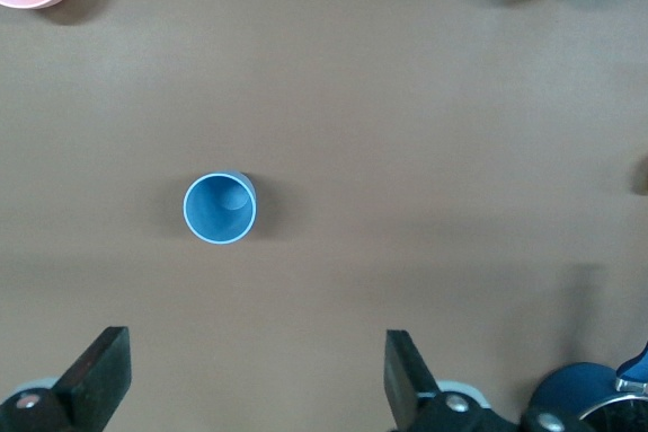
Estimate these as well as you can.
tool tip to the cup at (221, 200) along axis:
16.1 in
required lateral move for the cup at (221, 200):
Left
